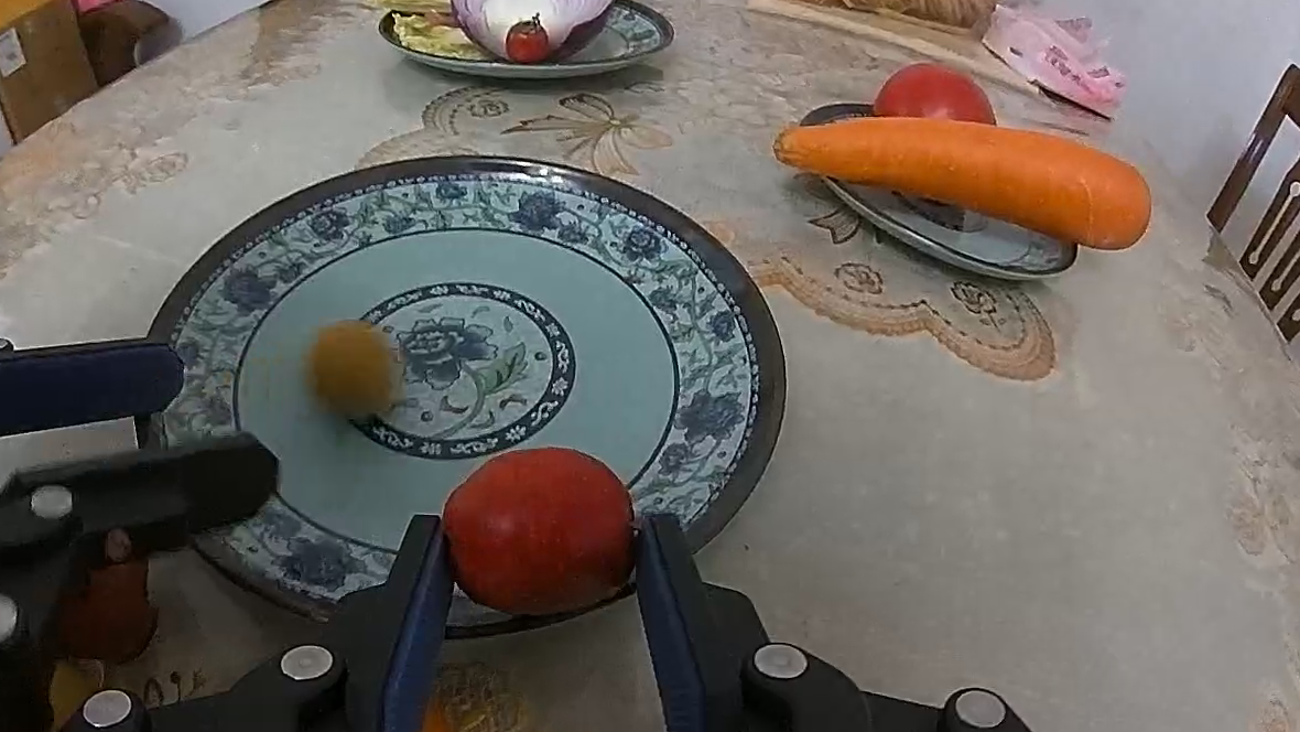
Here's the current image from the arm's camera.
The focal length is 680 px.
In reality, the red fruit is 3 centimeters wide.
